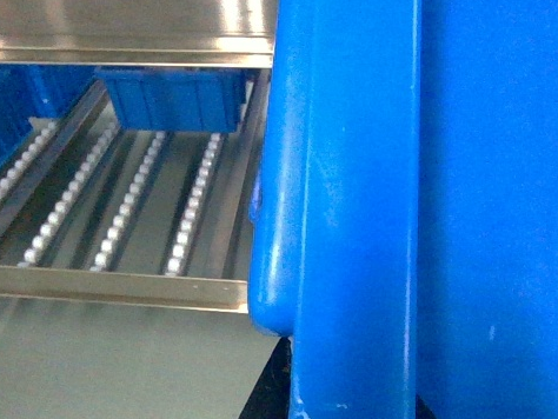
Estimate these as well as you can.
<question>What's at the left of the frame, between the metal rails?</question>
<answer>Rows of small pale rollers</answer>
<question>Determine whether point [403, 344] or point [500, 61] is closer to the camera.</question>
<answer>Point [403, 344].</answer>
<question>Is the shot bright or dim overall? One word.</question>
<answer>Bright</answer>
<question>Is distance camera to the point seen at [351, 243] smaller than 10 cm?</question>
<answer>Yes.</answer>
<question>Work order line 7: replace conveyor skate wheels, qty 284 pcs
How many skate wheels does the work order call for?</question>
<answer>284 pcs</answer>
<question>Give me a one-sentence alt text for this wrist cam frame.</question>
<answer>A large blue surface fills the right side of the view, next to a metal frame holding rows of small rollers.</answer>
